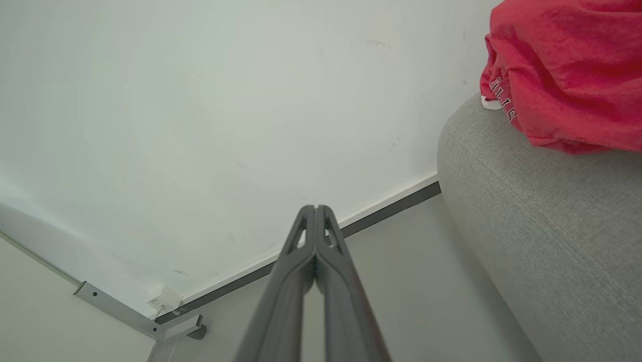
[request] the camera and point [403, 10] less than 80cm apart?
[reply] Yep.
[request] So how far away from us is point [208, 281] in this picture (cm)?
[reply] 94.3
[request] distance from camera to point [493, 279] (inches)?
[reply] 14.5
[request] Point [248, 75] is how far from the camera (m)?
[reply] 0.592
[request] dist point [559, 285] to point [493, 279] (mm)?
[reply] 192
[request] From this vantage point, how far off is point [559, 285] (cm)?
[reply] 19.6
